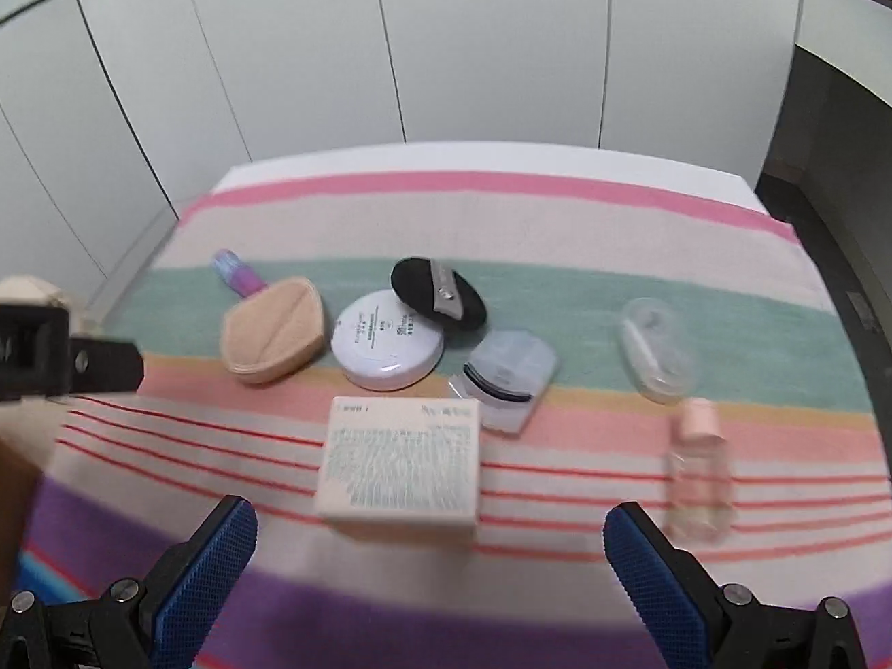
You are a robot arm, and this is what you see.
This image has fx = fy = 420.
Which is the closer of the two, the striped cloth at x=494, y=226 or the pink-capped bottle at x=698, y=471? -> The pink-capped bottle is nearer the lens.
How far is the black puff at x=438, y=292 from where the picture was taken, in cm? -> I'd estimate 19.9 cm.
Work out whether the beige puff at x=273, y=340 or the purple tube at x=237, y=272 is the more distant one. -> I think the purple tube.
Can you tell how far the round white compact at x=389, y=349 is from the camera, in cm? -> Its depth is about 19.8 cm.
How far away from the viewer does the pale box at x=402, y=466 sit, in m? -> Its depth is about 0.128 m.
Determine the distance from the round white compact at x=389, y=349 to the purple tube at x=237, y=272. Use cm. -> Approximately 13.2 cm.
